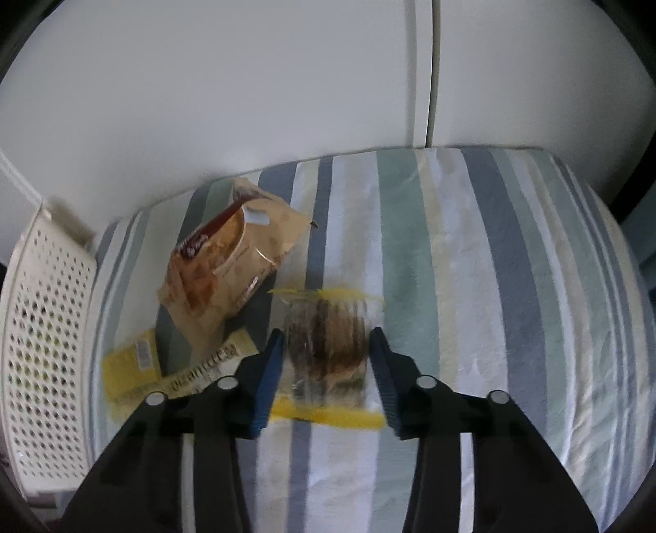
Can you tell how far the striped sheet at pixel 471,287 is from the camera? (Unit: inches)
about 6.0in
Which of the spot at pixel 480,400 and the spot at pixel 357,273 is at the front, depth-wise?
the spot at pixel 480,400
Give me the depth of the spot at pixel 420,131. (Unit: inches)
about 7.8in
